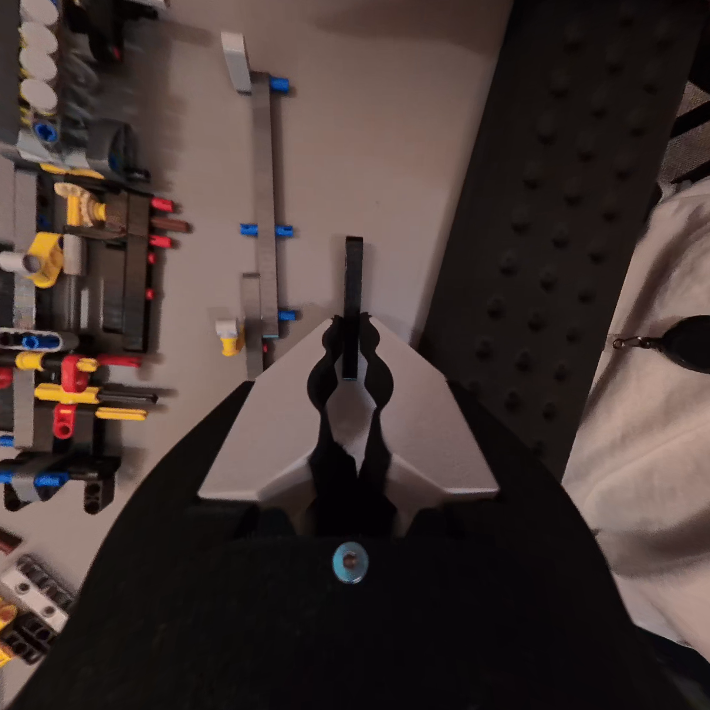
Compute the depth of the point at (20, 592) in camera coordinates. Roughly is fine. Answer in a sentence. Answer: Looking through the camera, the point at (20, 592) is about 14 cm away.
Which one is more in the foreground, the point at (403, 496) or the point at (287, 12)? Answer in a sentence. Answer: Looking at the point at (403, 496) and the point at (287, 12), the camera sits closer to the point at (403, 496).
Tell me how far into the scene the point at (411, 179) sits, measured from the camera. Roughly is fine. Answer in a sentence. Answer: In camera coordinates, the point at (411, 179) has a depth of 15 cm.
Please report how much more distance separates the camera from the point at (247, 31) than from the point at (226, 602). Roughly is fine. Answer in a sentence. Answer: The point at (247, 31) is farther from the camera than the point at (226, 602) by 9 cm.
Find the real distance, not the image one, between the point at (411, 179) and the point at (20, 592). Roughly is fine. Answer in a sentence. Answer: The estimated distance from the point at (20, 592) to the point at (411, 179) is 27 cm.
